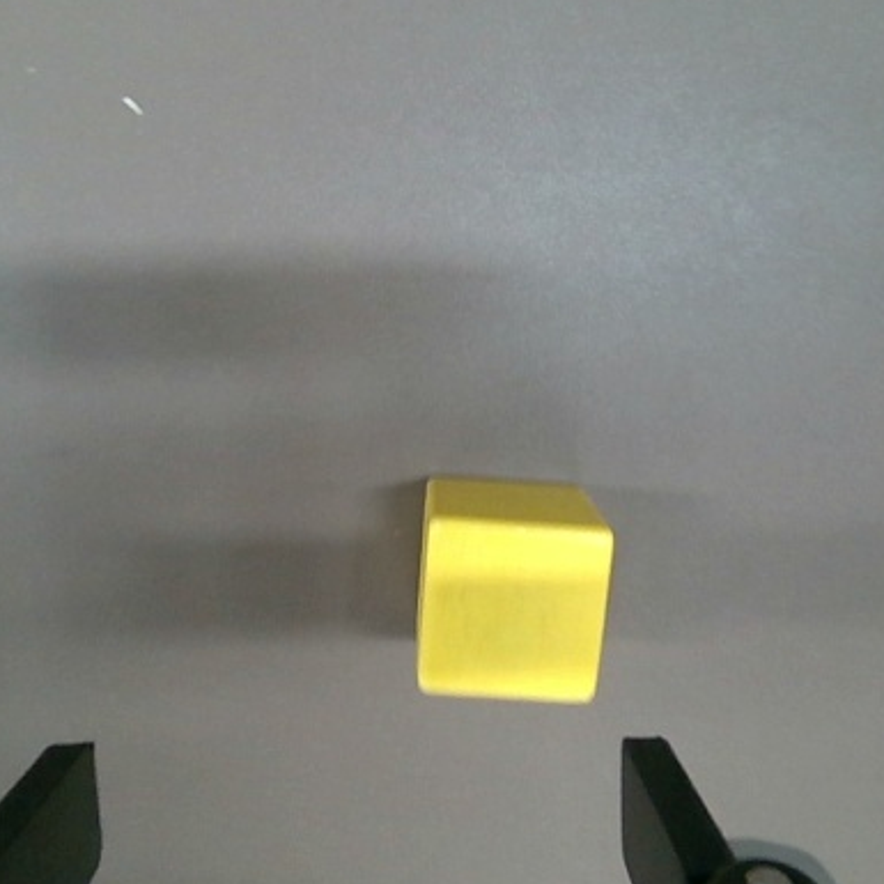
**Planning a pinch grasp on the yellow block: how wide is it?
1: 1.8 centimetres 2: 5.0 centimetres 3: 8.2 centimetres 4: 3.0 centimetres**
2

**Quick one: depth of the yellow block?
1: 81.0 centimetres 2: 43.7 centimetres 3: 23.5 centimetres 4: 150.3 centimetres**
3

